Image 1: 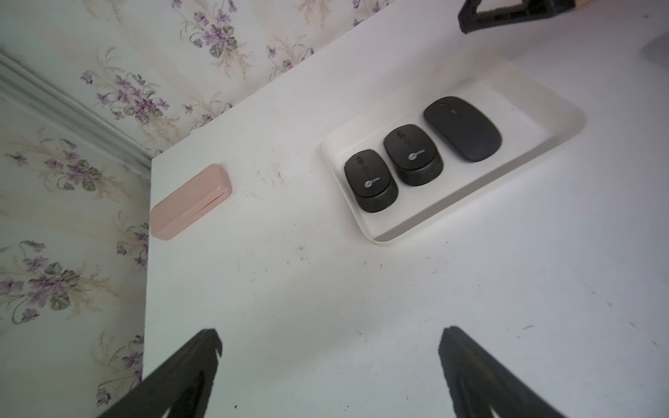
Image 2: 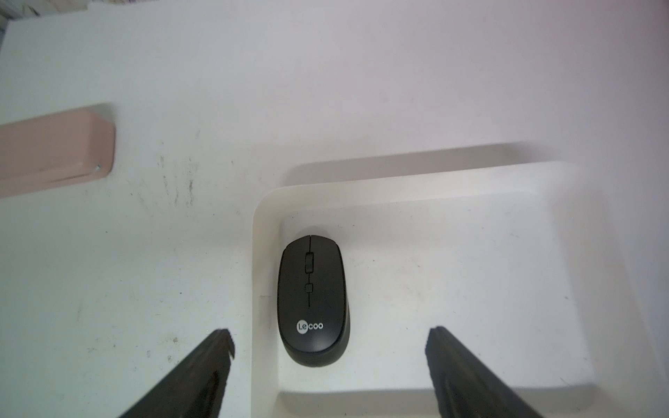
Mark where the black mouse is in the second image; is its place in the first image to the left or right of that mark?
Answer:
right
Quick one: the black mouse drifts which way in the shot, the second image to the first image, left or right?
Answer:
right
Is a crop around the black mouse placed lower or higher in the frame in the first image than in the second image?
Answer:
higher
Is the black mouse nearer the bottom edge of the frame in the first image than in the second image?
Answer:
no
